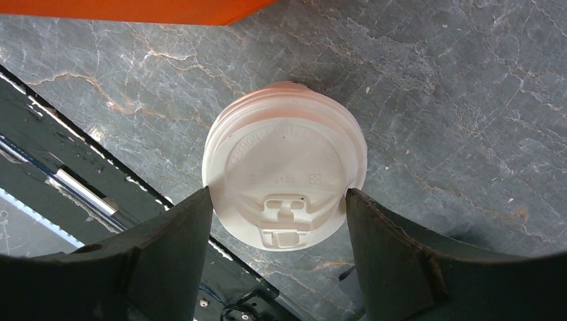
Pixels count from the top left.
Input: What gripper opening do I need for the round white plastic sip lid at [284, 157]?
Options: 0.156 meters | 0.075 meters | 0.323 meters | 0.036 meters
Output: 0.075 meters
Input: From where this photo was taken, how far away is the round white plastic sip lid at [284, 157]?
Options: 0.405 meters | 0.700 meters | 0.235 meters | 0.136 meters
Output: 0.136 meters
